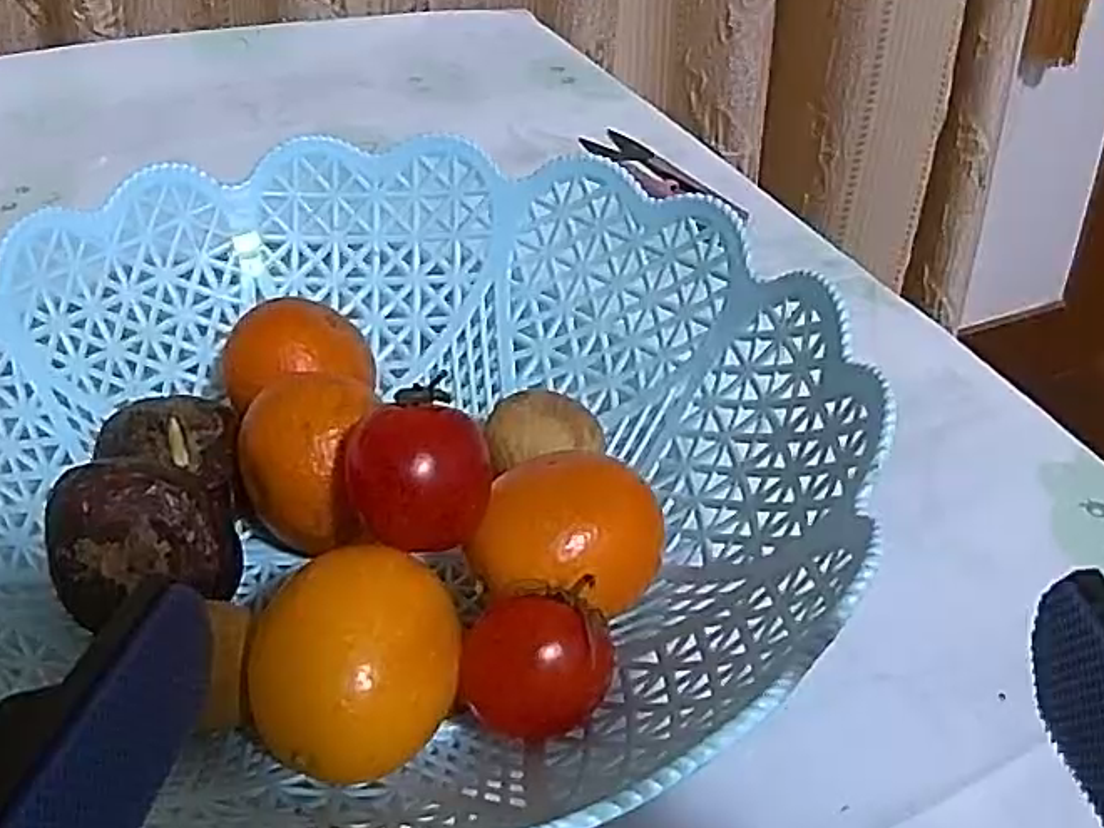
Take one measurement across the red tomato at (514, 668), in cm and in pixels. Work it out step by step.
Physical size ≈ 2.6 cm
Edge pixels: (460, 668), (613, 668)
Size in pixels = 613 - 460 = 153 px
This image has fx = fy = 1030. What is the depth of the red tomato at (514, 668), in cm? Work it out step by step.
Depth = focal length · physical size / size in pixels = 1030 · 2.6 / 153 = 17.5 cm
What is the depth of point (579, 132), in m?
0.430
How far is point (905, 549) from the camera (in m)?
0.231
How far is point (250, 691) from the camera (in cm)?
16.2
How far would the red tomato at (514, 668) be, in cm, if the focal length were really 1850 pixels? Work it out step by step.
Depth = focal length · physical size / size in pixels = 1850 · 2.6 / 153 = 31.4 cm
